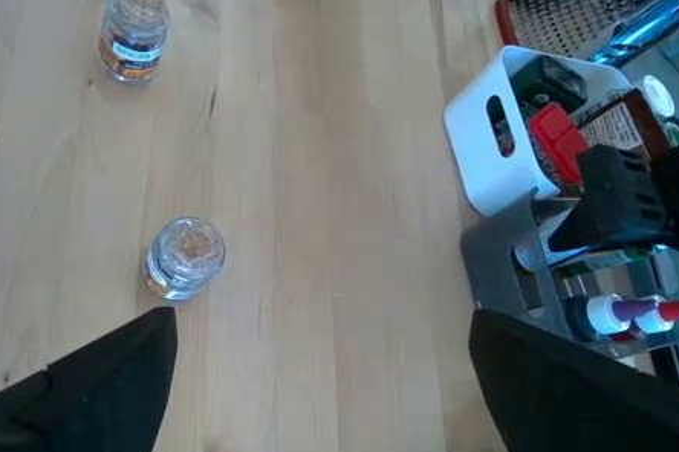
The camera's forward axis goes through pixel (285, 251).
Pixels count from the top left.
from the fingertips to the small jar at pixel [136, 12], what's the x, y, z offset in m? axes are x forward, y right, z up.
(0.197, -0.100, 0.163)
